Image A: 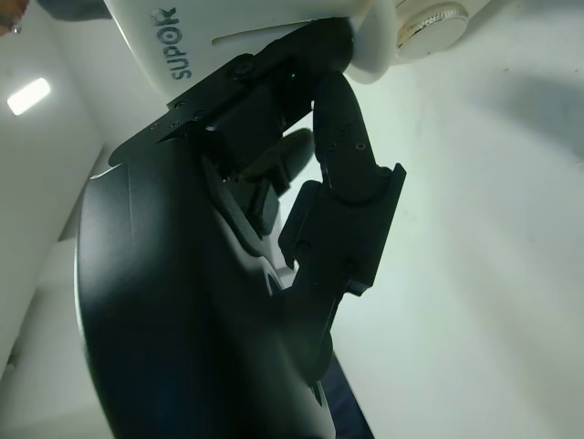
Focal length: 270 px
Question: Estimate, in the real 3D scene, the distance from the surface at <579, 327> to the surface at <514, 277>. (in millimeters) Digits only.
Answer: 27

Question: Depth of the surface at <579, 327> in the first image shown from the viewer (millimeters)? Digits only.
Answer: 97

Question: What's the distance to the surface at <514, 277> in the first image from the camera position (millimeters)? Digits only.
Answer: 117

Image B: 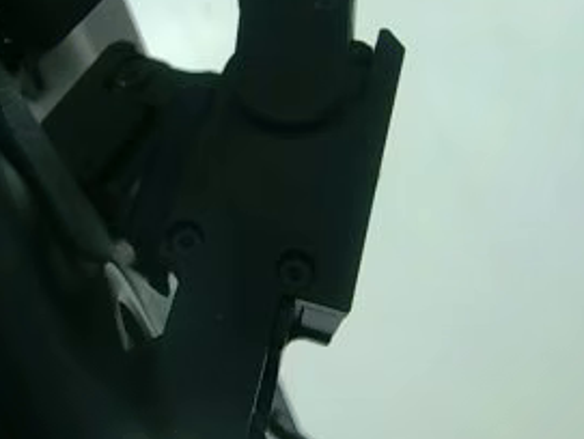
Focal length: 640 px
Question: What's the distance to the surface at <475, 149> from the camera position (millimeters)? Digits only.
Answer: 367

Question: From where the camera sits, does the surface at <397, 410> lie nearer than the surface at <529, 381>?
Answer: No

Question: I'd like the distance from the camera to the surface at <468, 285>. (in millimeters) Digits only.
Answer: 438

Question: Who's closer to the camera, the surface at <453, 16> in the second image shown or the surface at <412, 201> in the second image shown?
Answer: surface at <453, 16> in the second image shown

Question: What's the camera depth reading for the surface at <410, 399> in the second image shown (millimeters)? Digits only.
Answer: 578

